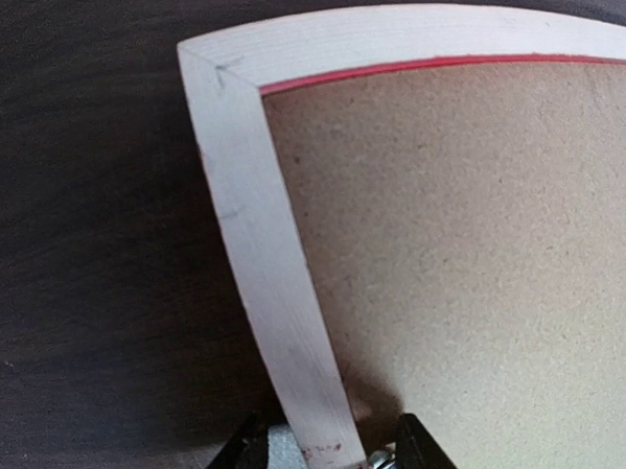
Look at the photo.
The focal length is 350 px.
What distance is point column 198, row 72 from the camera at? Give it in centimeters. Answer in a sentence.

The z-distance from the camera to point column 198, row 72 is 6.5 cm.

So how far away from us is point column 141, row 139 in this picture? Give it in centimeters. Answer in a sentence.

From the viewpoint of this photo, point column 141, row 139 is 8.3 cm away.

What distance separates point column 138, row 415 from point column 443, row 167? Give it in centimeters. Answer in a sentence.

A straight line from point column 138, row 415 to point column 443, row 167 would be 11.2 cm long.

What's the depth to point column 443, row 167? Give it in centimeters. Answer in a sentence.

The range from the camera to point column 443, row 167 is 8.6 cm.

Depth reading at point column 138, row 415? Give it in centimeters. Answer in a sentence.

The distance between the camera and point column 138, row 415 comes out to 8.7 cm.

